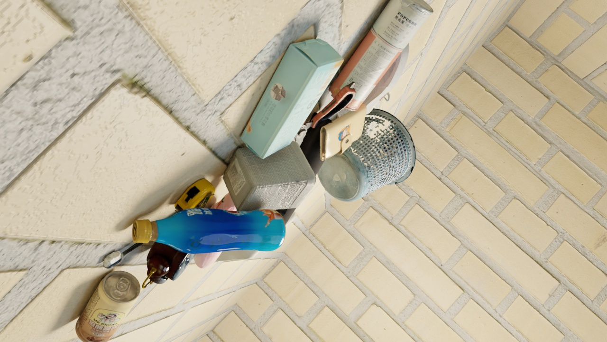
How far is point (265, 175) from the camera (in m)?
0.66
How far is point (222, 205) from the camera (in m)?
0.73
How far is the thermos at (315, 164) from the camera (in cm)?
88.3
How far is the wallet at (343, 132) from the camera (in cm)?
84.0
